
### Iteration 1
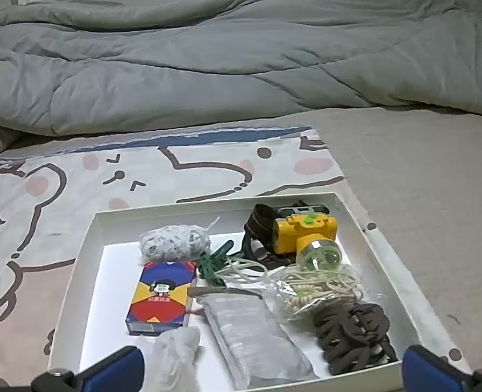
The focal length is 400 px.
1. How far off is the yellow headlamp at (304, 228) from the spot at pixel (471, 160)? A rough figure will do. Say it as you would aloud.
four hundred eighty-five millimetres
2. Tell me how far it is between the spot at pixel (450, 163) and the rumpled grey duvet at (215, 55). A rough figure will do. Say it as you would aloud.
five hundred fifty-three millimetres
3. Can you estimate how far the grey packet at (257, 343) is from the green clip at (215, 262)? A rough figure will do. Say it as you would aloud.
one hundred twenty-six millimetres
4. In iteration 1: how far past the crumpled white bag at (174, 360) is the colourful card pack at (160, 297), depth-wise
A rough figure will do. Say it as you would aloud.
eighty-three millimetres
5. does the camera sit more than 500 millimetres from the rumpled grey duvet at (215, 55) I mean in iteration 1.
yep

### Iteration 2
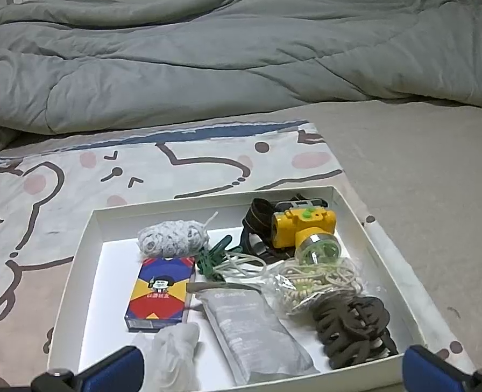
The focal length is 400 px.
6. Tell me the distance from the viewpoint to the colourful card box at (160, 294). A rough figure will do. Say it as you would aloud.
three hundred eighty-nine millimetres
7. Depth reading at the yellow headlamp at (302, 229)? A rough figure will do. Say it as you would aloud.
four hundred thirty-eight millimetres
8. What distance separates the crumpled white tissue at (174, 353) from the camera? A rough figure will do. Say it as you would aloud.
three hundred ten millimetres
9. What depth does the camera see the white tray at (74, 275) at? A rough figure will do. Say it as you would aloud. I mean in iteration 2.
three hundred ninety-two millimetres
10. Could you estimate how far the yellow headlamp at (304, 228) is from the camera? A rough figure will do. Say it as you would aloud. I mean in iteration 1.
four hundred thirty-five millimetres
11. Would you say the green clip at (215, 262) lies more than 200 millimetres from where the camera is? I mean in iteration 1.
yep
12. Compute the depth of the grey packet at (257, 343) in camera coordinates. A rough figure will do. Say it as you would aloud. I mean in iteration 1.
three hundred thirty-two millimetres
